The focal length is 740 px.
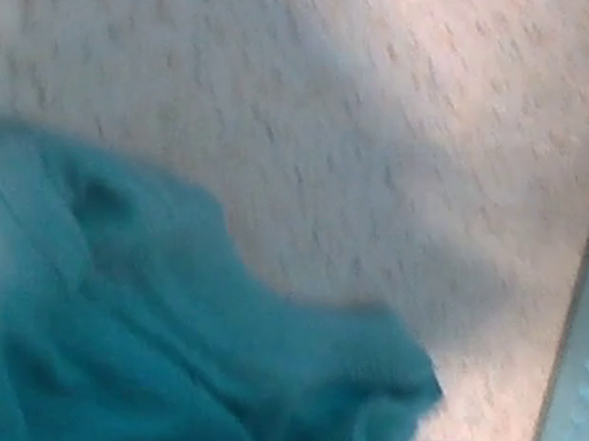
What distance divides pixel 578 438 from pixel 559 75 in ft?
0.63

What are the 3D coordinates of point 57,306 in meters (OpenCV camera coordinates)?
(-0.055, 0.021, 0.181)

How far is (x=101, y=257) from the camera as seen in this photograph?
0.610 ft

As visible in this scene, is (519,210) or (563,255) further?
(563,255)

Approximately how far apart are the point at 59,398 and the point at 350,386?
0.332ft

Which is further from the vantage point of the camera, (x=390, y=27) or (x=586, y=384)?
(x=586, y=384)

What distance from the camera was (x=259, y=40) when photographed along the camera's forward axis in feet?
0.68

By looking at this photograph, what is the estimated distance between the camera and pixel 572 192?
0.35 metres

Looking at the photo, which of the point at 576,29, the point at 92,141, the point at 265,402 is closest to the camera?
the point at 92,141

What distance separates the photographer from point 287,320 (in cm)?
23.4

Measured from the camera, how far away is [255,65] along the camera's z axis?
8.16 inches

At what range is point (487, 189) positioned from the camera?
0.981 feet

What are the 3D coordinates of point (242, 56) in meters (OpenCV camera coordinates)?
(-0.013, -0.043, 0.204)

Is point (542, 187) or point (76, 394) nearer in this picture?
point (76, 394)

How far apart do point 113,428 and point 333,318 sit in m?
0.08

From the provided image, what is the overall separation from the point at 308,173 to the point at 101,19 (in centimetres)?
7.7

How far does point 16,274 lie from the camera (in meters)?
0.17

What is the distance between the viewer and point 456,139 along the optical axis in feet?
0.91

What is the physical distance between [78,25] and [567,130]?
235 millimetres

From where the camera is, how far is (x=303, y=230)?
234mm

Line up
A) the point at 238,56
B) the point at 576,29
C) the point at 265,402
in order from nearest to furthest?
the point at 238,56 → the point at 265,402 → the point at 576,29

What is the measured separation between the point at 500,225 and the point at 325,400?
121mm

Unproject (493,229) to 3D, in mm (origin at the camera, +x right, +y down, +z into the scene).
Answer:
(85, 4, 310)
